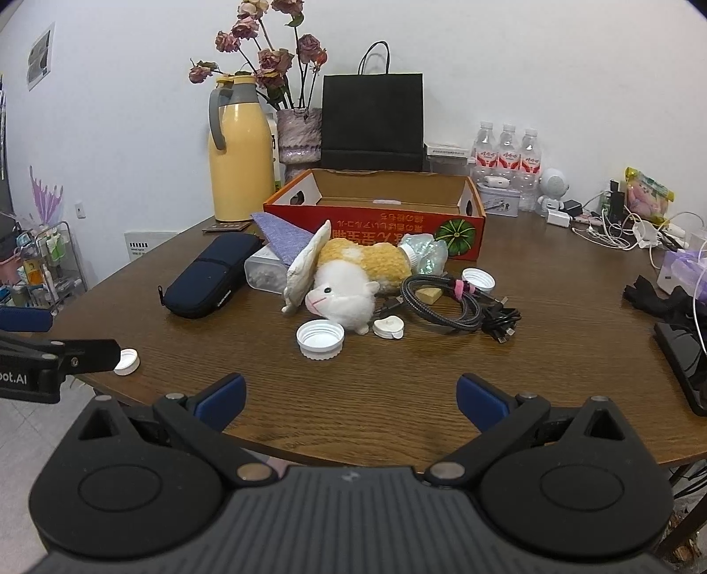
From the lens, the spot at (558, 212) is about 0.68 meters away.
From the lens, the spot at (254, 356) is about 0.28 meters away.
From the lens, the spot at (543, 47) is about 0.57 meters away.
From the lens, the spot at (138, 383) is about 0.24 meters away.
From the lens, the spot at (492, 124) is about 0.70 meters away.
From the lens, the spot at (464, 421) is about 0.21 meters away.
